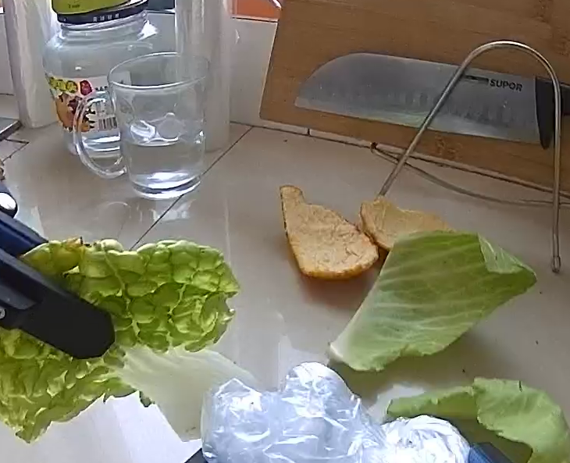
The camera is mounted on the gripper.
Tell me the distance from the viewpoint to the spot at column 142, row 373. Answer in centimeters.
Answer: 18.0
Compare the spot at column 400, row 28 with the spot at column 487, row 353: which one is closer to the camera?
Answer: spot at column 487, row 353
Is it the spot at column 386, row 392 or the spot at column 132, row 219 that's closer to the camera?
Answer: spot at column 386, row 392
